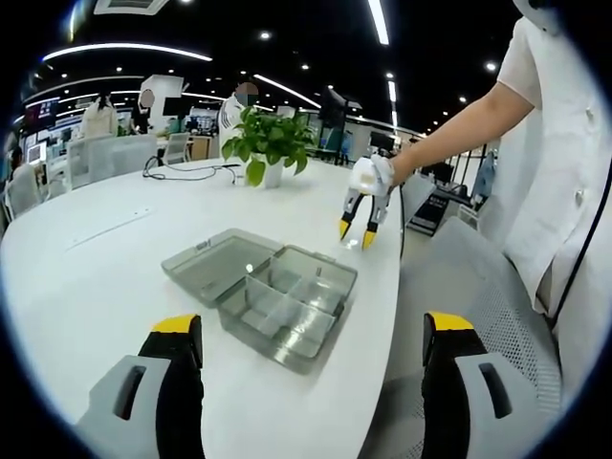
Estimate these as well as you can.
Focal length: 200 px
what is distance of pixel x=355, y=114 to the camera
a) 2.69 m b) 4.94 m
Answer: b
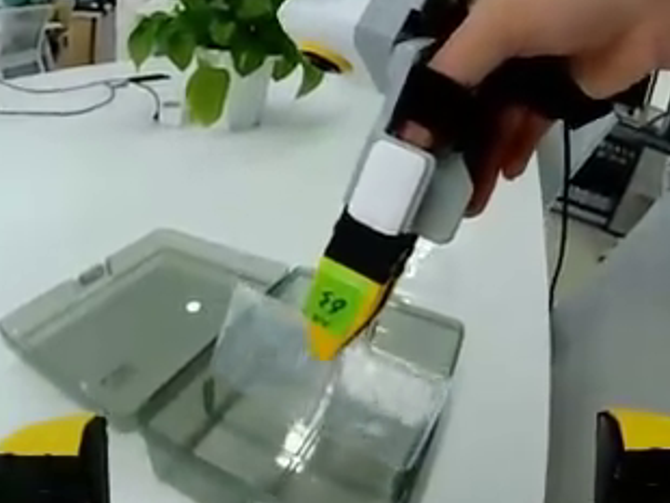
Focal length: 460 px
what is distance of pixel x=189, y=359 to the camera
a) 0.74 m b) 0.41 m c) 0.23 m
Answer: c
